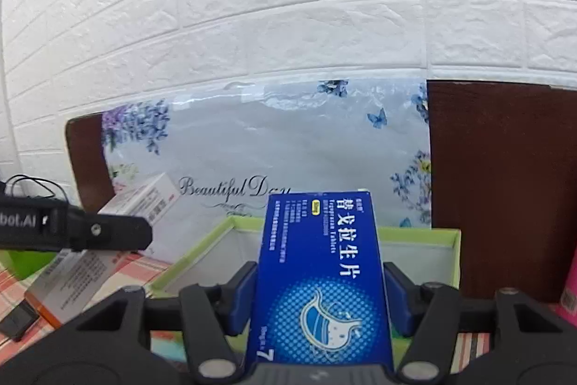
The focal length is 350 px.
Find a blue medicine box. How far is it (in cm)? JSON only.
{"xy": [318, 302], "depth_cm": 11.6}
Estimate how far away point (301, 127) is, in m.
0.363
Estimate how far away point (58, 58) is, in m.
0.505
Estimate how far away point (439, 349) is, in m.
0.064
